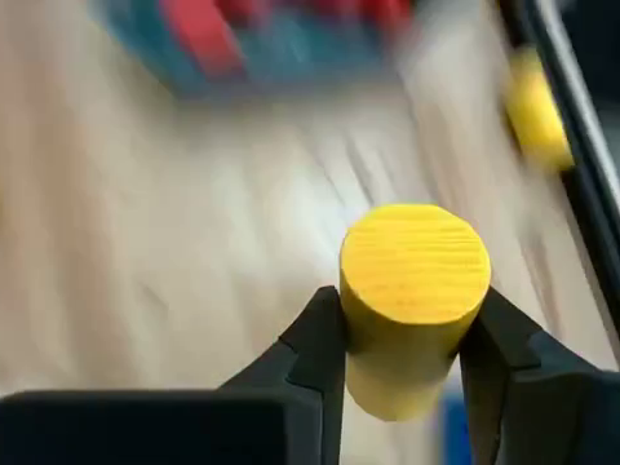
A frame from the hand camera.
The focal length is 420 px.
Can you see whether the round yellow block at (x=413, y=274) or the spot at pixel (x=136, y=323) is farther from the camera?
The spot at pixel (x=136, y=323).
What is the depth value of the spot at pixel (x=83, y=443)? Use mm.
Estimated at 38 millimetres.
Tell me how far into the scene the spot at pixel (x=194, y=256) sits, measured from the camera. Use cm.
That's 27.6 centimetres.
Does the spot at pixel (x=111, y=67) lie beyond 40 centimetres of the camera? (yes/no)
no
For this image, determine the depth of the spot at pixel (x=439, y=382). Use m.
0.086 metres from the camera.
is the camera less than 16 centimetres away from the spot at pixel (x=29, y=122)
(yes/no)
no
